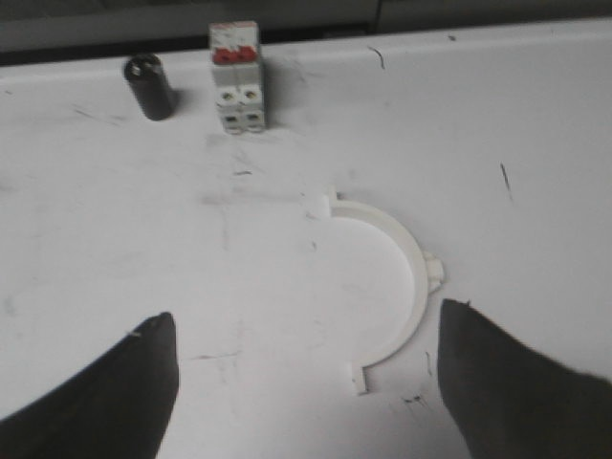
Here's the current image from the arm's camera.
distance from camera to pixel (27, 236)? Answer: Depth: 36.7 centimetres.
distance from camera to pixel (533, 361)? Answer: Depth: 8.7 centimetres.
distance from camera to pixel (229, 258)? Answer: Depth: 35.8 centimetres.
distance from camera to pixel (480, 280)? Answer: Depth: 34.6 centimetres.
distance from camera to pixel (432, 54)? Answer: Depth: 43.3 centimetres.
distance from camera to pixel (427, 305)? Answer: Depth: 34.0 centimetres.
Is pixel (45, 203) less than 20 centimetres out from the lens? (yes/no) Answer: No
